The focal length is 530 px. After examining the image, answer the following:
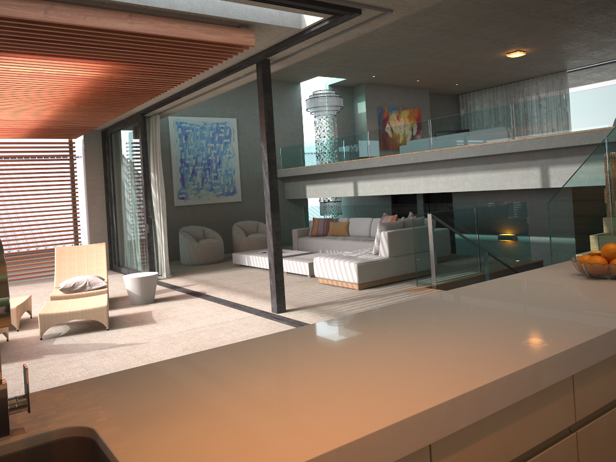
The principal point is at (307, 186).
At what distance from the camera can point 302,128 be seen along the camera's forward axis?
14298 millimetres

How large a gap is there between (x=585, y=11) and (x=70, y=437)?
1077 cm

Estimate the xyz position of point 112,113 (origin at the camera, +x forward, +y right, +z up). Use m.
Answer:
(8.10, -2.97, 1.11)

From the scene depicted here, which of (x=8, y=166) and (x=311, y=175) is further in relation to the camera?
(x=8, y=166)

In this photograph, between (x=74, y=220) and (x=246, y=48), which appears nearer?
(x=246, y=48)

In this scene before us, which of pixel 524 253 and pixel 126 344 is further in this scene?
pixel 524 253

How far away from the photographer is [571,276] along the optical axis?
8.40 feet

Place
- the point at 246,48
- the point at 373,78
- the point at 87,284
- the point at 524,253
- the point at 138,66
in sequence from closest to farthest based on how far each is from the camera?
the point at 246,48
the point at 138,66
the point at 87,284
the point at 524,253
the point at 373,78

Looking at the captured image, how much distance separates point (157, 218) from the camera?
9.73 m

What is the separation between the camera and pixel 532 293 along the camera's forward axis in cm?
225

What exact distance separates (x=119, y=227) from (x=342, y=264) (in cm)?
534

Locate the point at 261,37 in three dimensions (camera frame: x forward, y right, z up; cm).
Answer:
(532, -46, 149)

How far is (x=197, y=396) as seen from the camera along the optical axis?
132cm

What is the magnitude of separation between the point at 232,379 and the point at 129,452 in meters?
0.41

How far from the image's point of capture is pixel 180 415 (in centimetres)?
122

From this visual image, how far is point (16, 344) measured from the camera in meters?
5.57

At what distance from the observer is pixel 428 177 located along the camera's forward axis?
9.88 metres

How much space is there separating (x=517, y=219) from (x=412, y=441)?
8.09 m

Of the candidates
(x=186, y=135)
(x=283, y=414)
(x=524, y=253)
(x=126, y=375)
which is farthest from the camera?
(x=186, y=135)

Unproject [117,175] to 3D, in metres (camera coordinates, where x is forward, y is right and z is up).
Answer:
(10.56, -3.79, 0.22)

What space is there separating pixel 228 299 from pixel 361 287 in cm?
180

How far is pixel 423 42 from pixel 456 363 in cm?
1037

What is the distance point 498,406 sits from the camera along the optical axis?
1.31 meters
